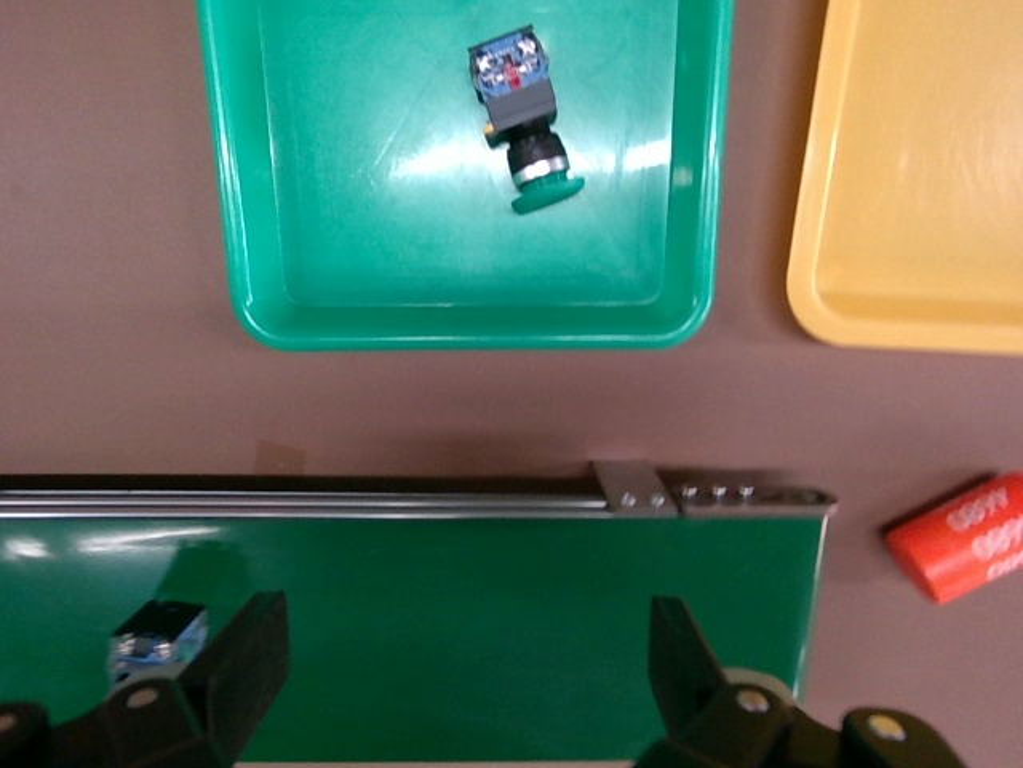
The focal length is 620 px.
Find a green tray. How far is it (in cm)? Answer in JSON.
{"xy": [374, 232], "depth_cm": 33.5}
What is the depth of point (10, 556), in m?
0.307
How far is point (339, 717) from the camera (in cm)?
33.2
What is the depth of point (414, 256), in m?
0.339
